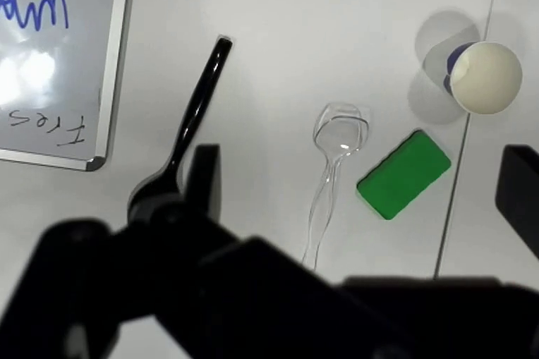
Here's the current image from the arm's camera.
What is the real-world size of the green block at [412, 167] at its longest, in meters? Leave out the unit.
0.103
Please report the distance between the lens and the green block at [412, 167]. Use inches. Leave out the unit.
23.7
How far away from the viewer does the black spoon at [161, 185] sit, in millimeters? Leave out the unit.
568
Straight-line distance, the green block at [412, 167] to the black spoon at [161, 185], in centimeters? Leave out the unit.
28.8
